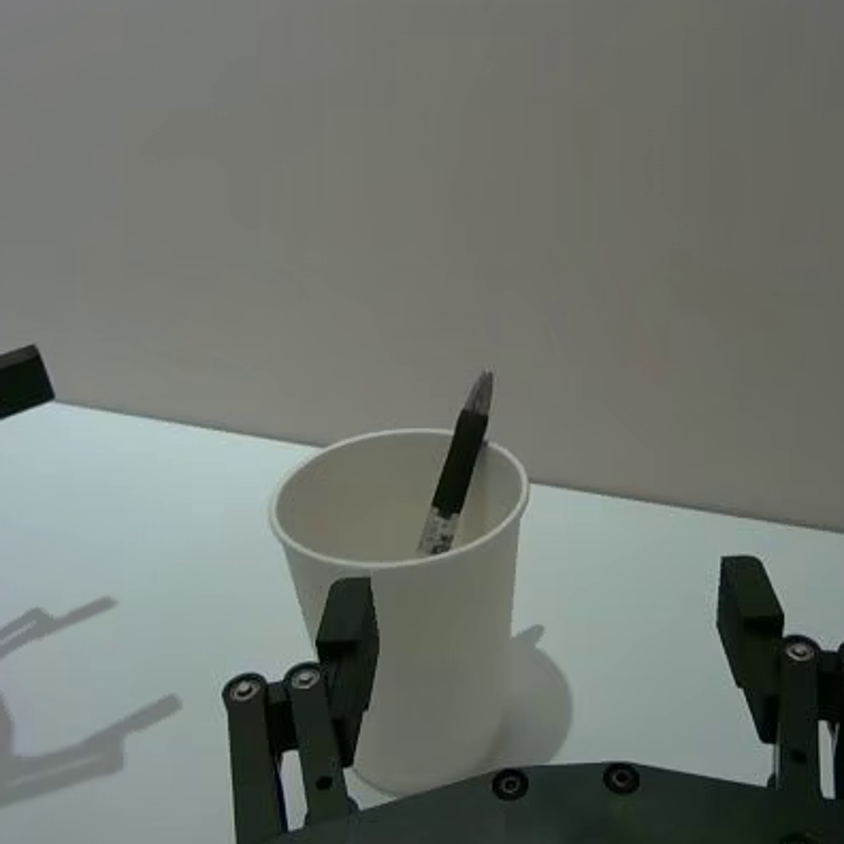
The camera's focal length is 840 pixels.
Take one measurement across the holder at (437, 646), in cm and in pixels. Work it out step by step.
Actual span ≈ 12.9 cm
Edges: (374, 434), (489, 752)
Span in pixels = sqrt((489 - 374)^2 + (752 - 434)^2) = 338 px
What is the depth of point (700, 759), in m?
0.324
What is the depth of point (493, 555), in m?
0.274
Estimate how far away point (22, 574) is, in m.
0.427
